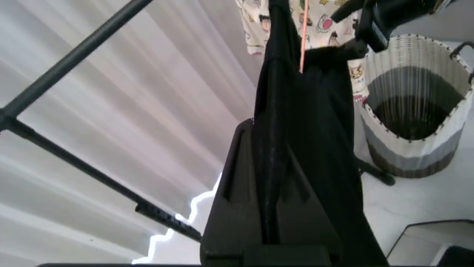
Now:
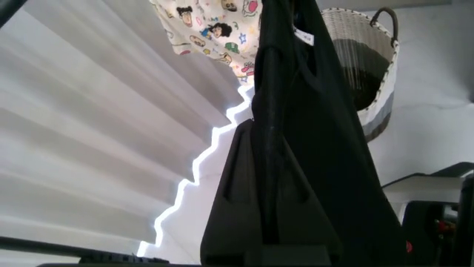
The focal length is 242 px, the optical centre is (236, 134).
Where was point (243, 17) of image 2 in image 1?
[316, 32]
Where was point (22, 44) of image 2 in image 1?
[129, 27]
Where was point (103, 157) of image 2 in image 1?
[165, 131]
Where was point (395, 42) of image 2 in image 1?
[473, 79]
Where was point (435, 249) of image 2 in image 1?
out of view
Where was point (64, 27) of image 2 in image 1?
[162, 16]
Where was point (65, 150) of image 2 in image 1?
[138, 117]
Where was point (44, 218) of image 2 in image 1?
[110, 169]
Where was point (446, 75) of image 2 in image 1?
out of view
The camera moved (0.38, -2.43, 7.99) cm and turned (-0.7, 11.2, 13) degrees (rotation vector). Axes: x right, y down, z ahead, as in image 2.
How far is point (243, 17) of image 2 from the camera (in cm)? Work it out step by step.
In image 1: (316, 32)
Lens distortion: small
With the camera's turn undone = (316, 32) rotated by (0.7, -11.2, -13) degrees = (243, 22)
Disparity in y = 22 - 17 = 5 px, too small to triangulate
Estimated depth ≈ 62.7 cm
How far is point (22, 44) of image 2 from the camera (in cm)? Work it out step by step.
In image 1: (129, 27)
Lens distortion: too large to triangulate
Estimated depth ≈ 80.0 cm
